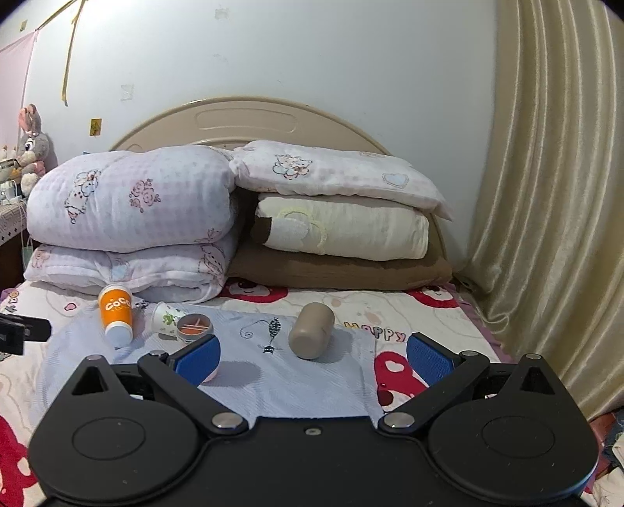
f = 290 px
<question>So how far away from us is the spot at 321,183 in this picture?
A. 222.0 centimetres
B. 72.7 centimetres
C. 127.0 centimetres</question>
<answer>B</answer>
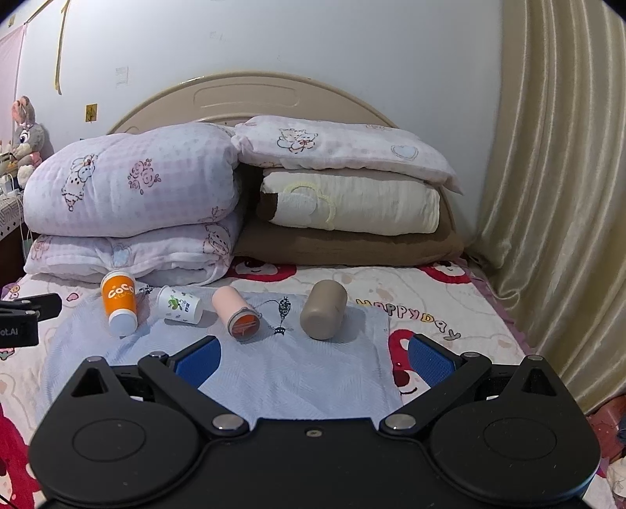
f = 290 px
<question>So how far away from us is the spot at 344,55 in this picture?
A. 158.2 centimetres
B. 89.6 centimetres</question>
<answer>B</answer>
